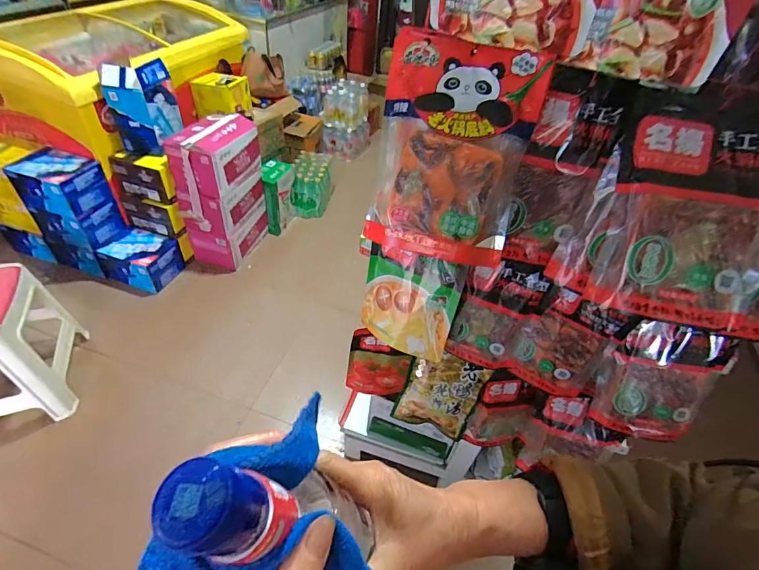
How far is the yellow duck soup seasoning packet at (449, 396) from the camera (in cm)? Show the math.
Opposite edges: (447, 353), (414, 423)
Real size ≈ 16.9 cm
Apparent size = √((447 - 414)² + (423 - 353)²) = 77 px
Focal length ≈ 400 px
Distance = focal length × real size / apparent size = 400 × 16.9 / 77 = 87.8 cm
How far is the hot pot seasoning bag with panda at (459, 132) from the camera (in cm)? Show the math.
Opposite edges: (477, 44), (432, 258)
Real size ≈ 27.0 cm
Apparent size = √((477 - 432)² + (258 - 44)²) = 219 px
Distance = focal length × real size / apparent size = 400 × 27.0 / 219 = 49.3 cm
